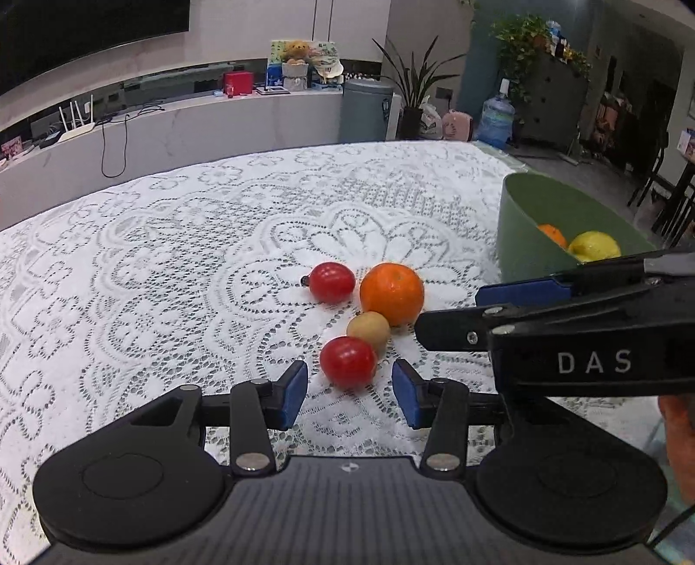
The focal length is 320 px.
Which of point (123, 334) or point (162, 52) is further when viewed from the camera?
point (162, 52)

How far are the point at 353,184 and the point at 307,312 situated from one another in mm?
223

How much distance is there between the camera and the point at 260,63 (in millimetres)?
1438

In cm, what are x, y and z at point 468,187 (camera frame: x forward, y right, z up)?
(43.2, 17.2, 15.0)

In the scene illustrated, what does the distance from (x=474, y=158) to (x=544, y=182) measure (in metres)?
0.295

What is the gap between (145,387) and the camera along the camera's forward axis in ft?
0.547

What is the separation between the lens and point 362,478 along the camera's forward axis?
0.056m

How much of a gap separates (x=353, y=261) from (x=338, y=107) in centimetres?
162.2

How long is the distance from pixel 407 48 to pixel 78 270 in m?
2.242

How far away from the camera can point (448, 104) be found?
7.086 feet

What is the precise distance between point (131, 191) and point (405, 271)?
372mm

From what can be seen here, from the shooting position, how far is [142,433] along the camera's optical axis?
62 millimetres

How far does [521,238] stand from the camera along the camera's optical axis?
211mm

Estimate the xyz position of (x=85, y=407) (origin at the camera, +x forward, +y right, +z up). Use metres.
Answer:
(0.145, -0.168, -0.074)

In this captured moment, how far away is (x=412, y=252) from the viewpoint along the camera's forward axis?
29.4 cm

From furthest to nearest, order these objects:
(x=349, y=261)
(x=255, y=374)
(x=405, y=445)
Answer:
(x=349, y=261) → (x=255, y=374) → (x=405, y=445)

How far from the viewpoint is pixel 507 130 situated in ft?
6.844

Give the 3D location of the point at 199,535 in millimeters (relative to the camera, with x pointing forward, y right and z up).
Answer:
(38, -25, -41)

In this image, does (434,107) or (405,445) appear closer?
(405,445)

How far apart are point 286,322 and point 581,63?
3.915 m

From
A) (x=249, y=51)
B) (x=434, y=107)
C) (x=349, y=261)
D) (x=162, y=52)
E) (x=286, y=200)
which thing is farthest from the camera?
(x=434, y=107)

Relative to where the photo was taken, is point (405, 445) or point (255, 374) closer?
point (405, 445)

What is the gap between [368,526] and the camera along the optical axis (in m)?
0.044
